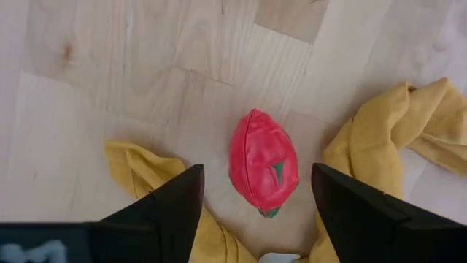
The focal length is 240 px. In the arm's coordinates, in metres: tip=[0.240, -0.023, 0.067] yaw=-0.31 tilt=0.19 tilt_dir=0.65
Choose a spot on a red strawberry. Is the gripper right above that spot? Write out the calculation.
Red strawberry: at (264, 162)
Going straight down, the gripper lands at: (244, 150)
Error right in the picture ≈ 0.012 m
Error up in the picture ≈ -0.007 m
Picture right, in the arm's axes = (cos(yaw), sin(yaw)) = (cos(-0.31), sin(-0.31)) = (0.952, -0.305)
Picture up, in the arm's axes = (-sin(yaw), cos(yaw)) = (0.305, 0.952)
Move = error right * picture right + error up * picture up = 0.012 * (0.952, -0.305) + (-0.007) * (0.305, 0.952) = (0.009, -0.010) m
Goal = tip + move = (0.240, -0.023) + (0.009, -0.010) = (0.249, -0.033) m
Distance to move = sqrt(0.009^2 + (-0.010)^2) = 0.013 m
Lined up (within 0.02 m)? 0.013 < 0.02, so yes
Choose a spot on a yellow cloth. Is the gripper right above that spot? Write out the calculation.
Yellow cloth: at (398, 139)
Going straight down, the gripper lands at: (244, 150)
Error right in the picture ≈ 0.117 m
Error up in the picture ≈ 0.001 m
Picture right, in the arm's axes = (cos(yaw), sin(yaw)) = (cos(-0.31), sin(-0.31)) = (0.952, -0.305)
Picture up, in the arm's axes = (-sin(yaw), cos(yaw)) = (0.305, 0.952)
Move = error right * picture right + error up * picture up = 0.117 * (0.952, -0.305) + 0.001 * (0.305, 0.952) = (0.112, -0.035) m
Goal = tip + move = (0.240, -0.023) + (0.112, -0.035) = (0.352, -0.058) m
Distance to move = sqrt(0.112^2 + (-0.035)^2) = 0.117 m
Lined up (within 0.02 m)? 0.117 >= 0.02, so no
